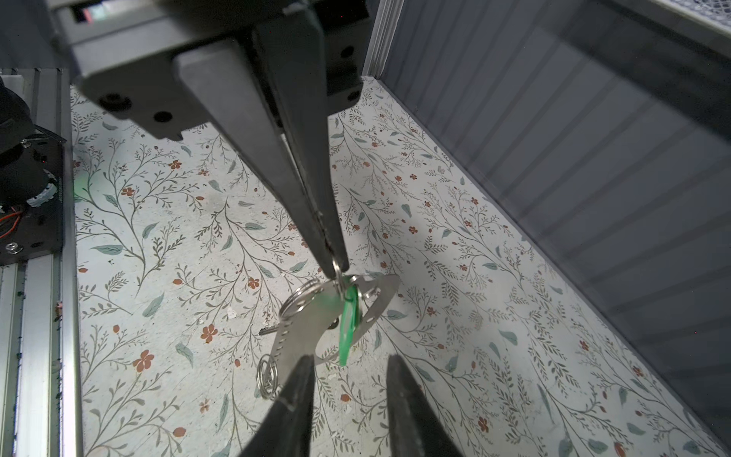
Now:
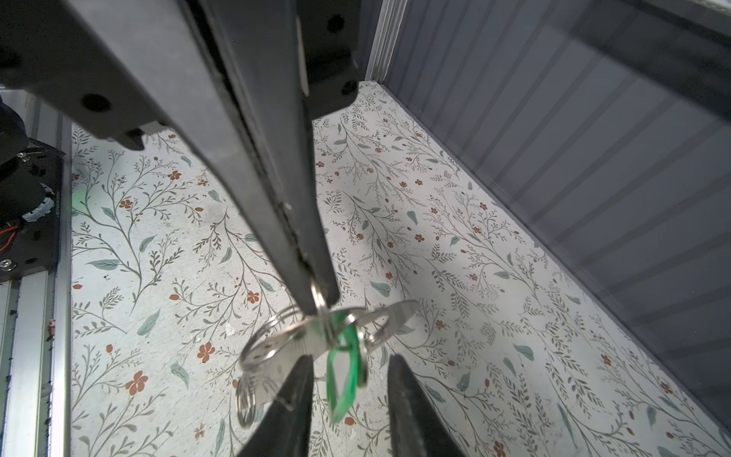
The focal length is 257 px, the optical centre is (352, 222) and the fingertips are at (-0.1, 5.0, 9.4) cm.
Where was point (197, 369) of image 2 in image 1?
[200, 348]
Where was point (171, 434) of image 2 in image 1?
[178, 407]
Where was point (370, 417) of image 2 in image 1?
[364, 394]
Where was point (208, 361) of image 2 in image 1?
[212, 341]
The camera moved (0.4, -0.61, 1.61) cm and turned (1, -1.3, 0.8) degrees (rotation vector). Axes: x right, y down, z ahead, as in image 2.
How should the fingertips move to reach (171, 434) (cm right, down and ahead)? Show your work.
Same point in image 1: (178, 407)
Lens distortion: small, but non-square pixels can throw off triangulation
Depth: about 24.5 cm
Right of the camera: about -17.2 cm
Down from the camera: about 19.0 cm
Offset = (right, down, depth) - fingertips = (-17.2, 19.0, 24.5) - (-0.1, 5.0, 9.4) = (-17.1, 14.0, 15.1) cm
If I closed now, would that point be between the fingertips? no
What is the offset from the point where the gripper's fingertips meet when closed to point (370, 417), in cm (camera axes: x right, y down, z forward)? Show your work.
Same point in image 1: (364, 394)
Lens distortion: small
Corrected for the turn = (364, 394) rotated by (-1, 1.3, -0.8) degrees = (372, 401)
Shift in y = 401 - 417 = -16 px
Pixels from centre = 401 - 222 = 179 px
Depth = (focal length * move down - pixels from centre * move ahead) / shift = (257 * (-0.61) - 179 * 1.61) / (-16) = (-156.77 - 288.19) / (-16) = -444.96 / (-16) = 27.8 cm
Right of the camera: about 2.0 cm
Down from the camera: about 19.8 cm
Offset = (right, down, depth) - fingertips = (2.0, 19.8, 27.8) - (-0.1, 5.0, 9.4) = (2.1, 14.8, 18.4) cm
If I closed now, would that point be between the fingertips? no
